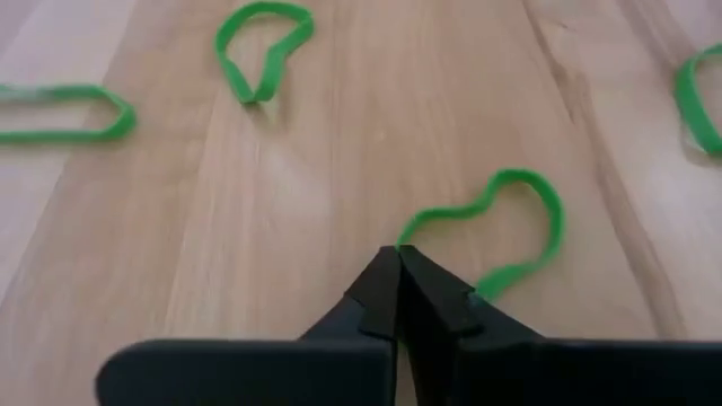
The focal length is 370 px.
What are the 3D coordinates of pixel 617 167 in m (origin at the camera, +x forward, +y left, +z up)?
(0.130, -0.091, 0.014)

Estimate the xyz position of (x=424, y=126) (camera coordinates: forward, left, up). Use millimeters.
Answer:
(139, -23, 30)

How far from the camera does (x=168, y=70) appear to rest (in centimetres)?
15.2

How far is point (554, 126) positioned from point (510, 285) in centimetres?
6.9

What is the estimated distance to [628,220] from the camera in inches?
4.72

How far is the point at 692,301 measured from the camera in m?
0.11

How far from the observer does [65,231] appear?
11.5cm

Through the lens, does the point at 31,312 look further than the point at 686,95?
No

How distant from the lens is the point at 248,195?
4.82 inches

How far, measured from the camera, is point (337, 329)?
61mm

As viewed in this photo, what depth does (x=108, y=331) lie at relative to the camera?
0.10m

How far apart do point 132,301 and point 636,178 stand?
0.555 ft

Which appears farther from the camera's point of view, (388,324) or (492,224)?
(492,224)

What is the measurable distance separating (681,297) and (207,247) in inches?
5.67

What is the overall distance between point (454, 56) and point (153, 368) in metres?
0.16

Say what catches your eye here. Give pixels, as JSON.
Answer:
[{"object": "green rubber band", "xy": [496, 230]}]

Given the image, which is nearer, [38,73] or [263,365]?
[263,365]

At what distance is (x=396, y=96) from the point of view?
0.15 metres
